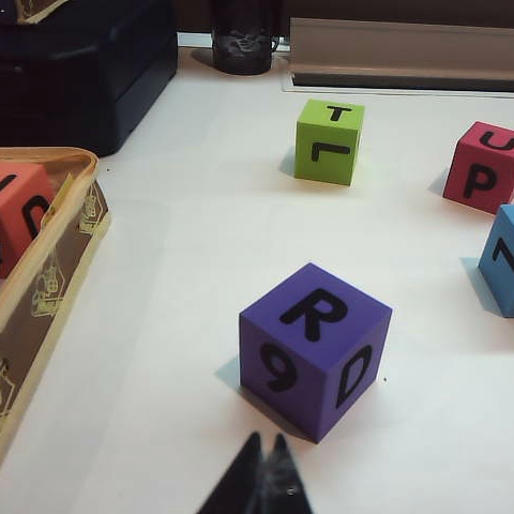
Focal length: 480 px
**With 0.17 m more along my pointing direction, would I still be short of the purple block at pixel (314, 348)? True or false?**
False

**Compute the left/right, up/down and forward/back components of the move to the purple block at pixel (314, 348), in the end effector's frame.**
0.009 m right; 0.051 m down; 0.093 m forward

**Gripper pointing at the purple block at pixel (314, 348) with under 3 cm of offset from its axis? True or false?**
False

